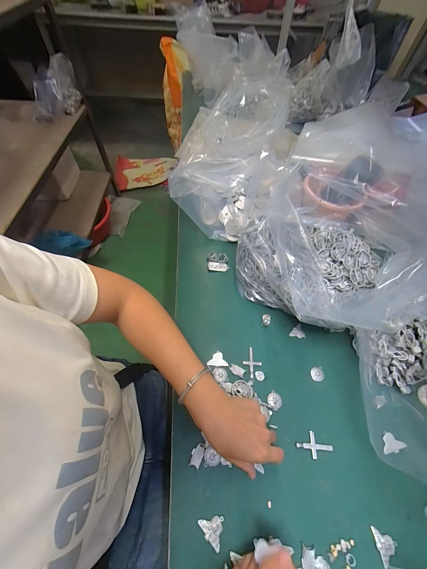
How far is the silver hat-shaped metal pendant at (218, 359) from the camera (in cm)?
40.2
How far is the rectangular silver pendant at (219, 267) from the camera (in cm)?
51.6
